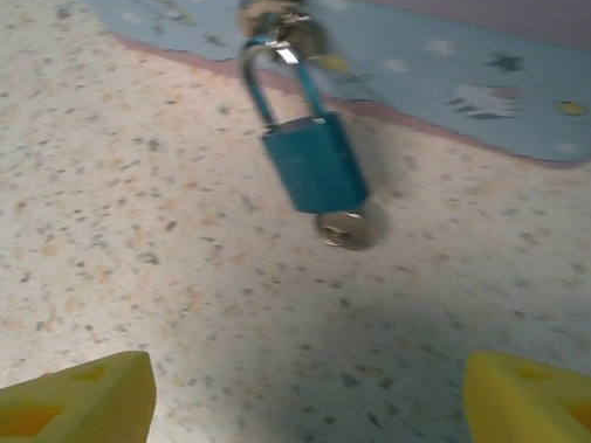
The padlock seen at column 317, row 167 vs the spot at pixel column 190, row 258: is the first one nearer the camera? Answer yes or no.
yes
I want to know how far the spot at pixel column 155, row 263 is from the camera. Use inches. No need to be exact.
6 inches
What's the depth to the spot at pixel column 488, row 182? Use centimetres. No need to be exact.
13 centimetres
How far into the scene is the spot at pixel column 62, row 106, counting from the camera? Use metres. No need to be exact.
0.16 metres
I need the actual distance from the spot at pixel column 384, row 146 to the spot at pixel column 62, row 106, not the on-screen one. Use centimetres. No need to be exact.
12 centimetres
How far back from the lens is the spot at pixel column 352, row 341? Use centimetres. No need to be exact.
13 centimetres
